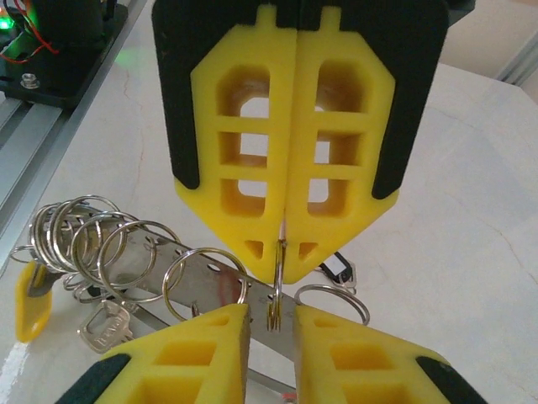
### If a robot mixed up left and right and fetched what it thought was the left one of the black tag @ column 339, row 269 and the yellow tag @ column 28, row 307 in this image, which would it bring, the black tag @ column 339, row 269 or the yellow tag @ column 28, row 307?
the black tag

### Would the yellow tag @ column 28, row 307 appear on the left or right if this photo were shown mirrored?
right

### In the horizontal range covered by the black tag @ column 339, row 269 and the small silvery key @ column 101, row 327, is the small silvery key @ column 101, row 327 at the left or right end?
left

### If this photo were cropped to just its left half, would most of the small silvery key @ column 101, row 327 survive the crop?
yes

